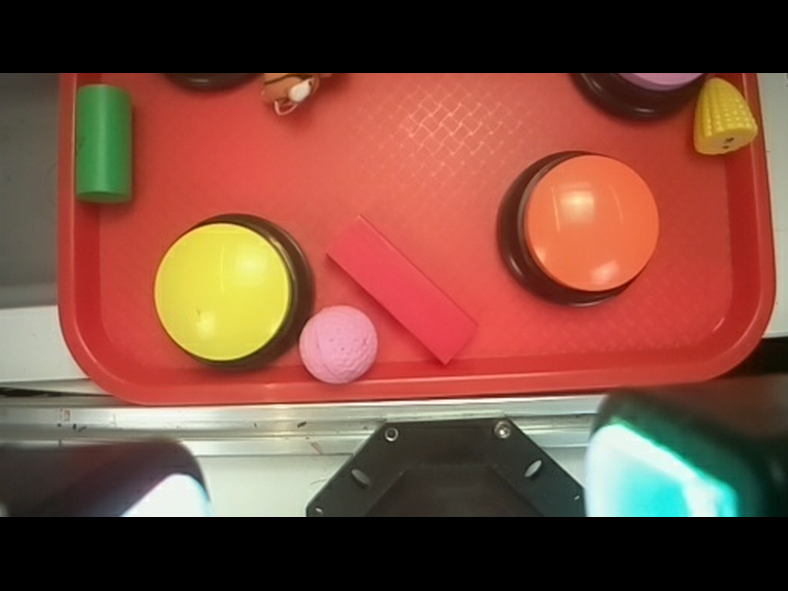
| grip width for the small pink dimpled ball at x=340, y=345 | 41 millimetres |
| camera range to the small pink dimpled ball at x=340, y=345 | 260 millimetres |
